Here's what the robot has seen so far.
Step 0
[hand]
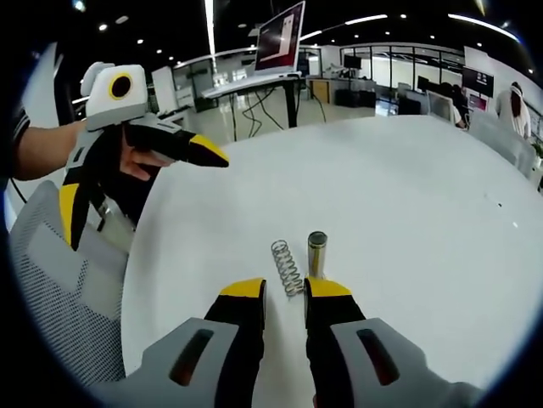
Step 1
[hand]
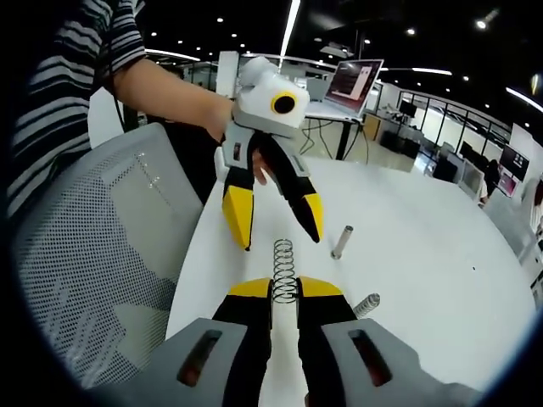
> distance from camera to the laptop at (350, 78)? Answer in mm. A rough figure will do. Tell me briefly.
Somewhere near 567 mm.
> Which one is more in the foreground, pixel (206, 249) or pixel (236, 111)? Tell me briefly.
Pixel (236, 111).
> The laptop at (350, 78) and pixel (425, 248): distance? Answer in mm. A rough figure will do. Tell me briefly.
approx 671 mm
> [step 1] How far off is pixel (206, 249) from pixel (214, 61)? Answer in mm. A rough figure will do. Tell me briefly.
It comes to 5876 mm.
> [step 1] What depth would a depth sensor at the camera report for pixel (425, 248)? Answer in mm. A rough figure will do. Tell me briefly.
269 mm.
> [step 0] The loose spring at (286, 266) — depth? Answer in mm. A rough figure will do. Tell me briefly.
Approximately 148 mm.
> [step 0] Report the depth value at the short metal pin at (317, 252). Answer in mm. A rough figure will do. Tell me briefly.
Its depth is about 101 mm.
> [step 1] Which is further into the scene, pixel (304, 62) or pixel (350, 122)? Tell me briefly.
Pixel (304, 62), I'd say.
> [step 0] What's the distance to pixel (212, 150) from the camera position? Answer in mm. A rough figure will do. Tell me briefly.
Roughly 163 mm from the viewpoint.
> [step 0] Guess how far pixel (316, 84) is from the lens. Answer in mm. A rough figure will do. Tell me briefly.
Roughly 3951 mm from the viewpoint.
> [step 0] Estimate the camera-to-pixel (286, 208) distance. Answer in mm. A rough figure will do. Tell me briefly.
It's about 212 mm away.
